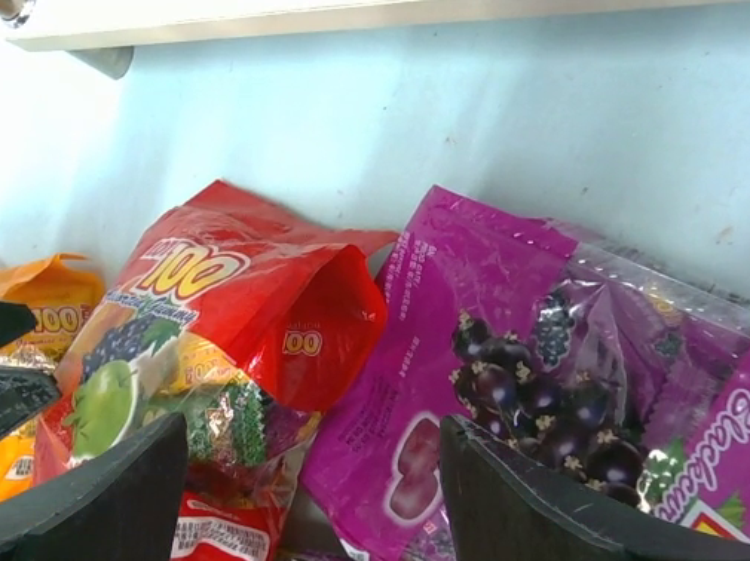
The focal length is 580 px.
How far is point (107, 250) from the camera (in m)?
0.352
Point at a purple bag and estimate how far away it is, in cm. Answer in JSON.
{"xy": [630, 377], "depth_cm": 16.0}
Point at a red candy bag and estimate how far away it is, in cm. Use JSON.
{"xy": [238, 322], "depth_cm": 19.4}
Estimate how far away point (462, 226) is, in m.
0.186
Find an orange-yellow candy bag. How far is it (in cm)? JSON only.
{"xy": [63, 296], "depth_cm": 33.0}
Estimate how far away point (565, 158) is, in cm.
22.3
